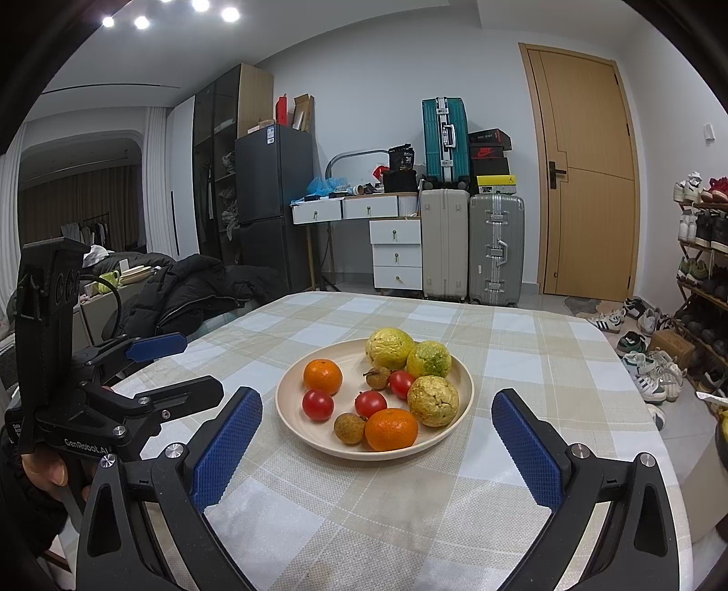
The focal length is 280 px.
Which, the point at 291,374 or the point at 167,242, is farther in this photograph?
the point at 167,242

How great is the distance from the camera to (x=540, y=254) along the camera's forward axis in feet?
6.350

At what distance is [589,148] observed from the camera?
1.428 metres

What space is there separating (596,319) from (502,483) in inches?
66.54

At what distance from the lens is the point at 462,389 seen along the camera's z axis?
0.271 meters

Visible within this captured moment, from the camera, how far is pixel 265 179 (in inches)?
78.36

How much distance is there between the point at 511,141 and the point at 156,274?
2366mm

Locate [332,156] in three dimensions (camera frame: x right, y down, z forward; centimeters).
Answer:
(-40.7, -145.9, 224.3)

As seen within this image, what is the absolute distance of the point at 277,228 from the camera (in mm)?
2128

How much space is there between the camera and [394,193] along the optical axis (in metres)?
1.733

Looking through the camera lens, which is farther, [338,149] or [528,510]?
[338,149]

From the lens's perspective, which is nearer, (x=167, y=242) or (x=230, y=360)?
(x=230, y=360)

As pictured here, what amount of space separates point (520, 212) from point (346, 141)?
1.637 m

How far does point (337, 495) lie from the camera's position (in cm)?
17.5

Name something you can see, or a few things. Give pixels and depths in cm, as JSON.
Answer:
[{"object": "black jacket", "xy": [199, 291], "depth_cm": 73.3}, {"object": "cream plate", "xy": [291, 409], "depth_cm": 25.7}]

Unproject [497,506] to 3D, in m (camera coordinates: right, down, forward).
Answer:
(0.086, 0.137, 0.151)

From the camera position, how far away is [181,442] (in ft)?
0.690

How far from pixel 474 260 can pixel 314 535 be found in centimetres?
173.8
